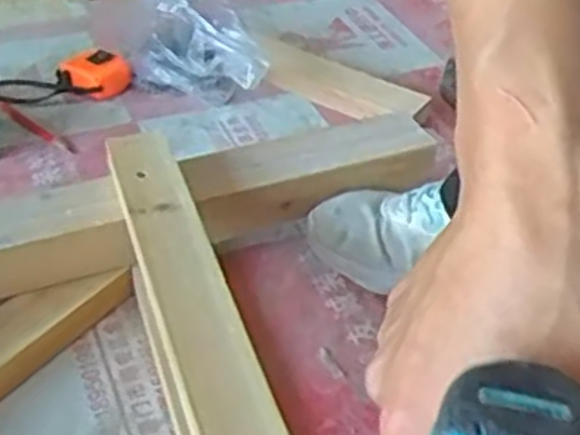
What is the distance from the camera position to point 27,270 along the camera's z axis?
714 millimetres

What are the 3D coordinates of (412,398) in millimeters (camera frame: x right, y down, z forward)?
(38, 56, 268)

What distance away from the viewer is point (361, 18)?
1.199 metres

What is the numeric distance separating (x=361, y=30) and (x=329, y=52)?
77 millimetres

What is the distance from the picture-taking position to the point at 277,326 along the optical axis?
2.465ft

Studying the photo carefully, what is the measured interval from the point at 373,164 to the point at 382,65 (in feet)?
1.110

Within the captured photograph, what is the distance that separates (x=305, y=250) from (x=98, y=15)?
1.720ft

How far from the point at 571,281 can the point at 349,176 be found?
559 millimetres

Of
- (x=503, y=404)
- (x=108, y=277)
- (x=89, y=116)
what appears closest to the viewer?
(x=503, y=404)

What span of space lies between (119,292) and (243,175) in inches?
5.76

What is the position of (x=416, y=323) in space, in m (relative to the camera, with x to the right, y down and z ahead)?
(0.040, 0.034, 0.277)

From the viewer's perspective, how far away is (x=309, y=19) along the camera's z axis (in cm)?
118.6

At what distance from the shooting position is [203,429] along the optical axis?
52.7cm

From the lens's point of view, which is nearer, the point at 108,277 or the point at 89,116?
the point at 108,277

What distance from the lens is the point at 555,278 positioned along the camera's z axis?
0.821 feet

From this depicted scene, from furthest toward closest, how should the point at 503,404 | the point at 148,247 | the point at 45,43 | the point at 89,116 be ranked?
the point at 45,43, the point at 89,116, the point at 148,247, the point at 503,404

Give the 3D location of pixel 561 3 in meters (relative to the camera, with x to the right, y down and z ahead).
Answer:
(0.080, -0.063, 0.252)

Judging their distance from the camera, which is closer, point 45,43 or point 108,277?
point 108,277

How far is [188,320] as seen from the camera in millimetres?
595

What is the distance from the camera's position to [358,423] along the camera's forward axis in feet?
2.230

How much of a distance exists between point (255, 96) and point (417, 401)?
0.777 m

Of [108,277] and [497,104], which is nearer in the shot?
[497,104]

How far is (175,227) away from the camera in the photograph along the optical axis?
67.6 centimetres
